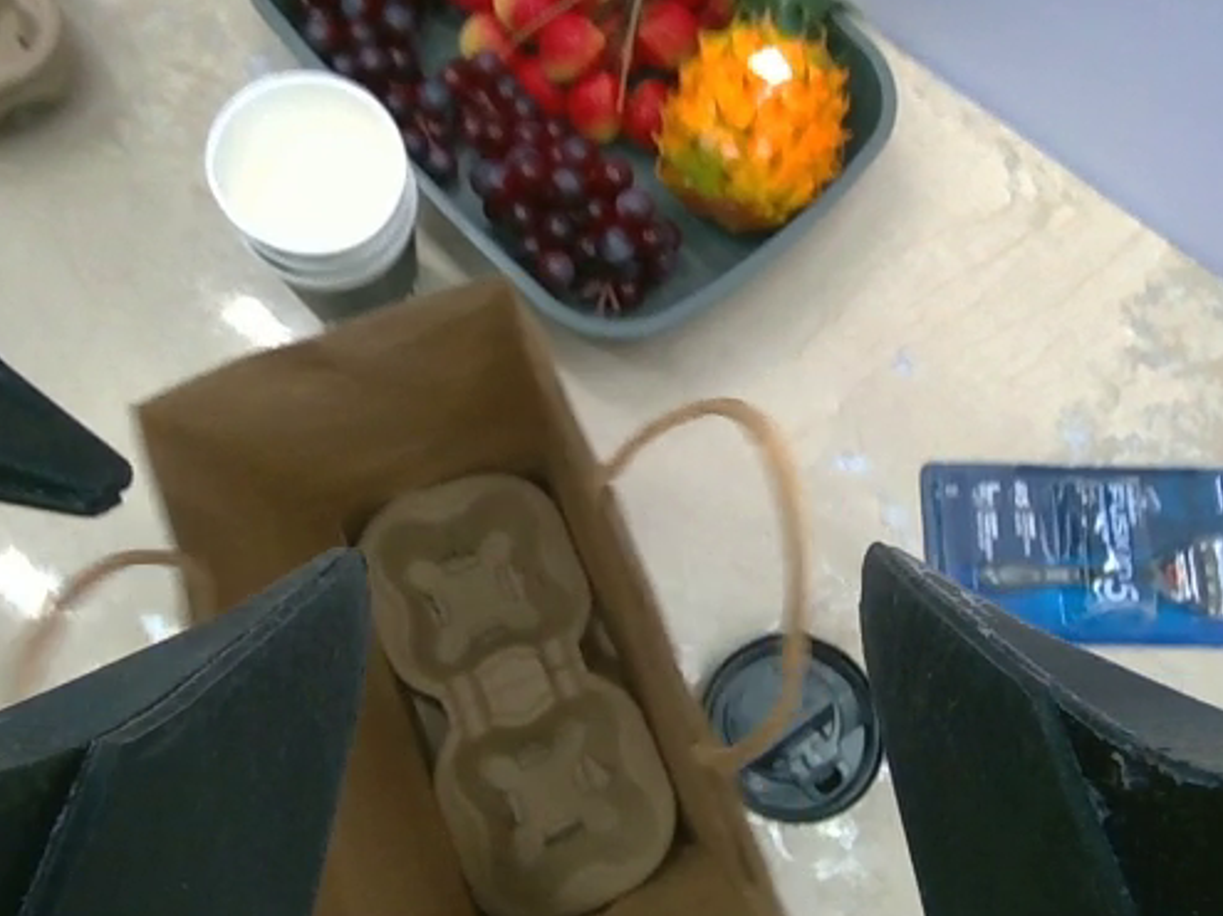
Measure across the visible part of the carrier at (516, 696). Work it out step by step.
Physical size ~ 8.8 cm
Edge pixels: (421, 732), (591, 669)
Size in the image = sqrt((591 - 421)**2 + (732 - 669)**2) = 181 px
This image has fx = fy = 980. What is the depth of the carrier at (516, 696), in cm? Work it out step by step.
Depth = focal length * physical size / size in the image = 980 * 8.8 / 181 = 47.6 cm
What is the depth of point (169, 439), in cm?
28.5
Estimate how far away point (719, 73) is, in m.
0.507
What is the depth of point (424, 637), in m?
0.486
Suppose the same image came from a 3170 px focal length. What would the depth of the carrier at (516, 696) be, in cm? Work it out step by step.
Depth = focal length * physical size / size in the image = 3170 * 8.8 / 181 = 154.1 cm
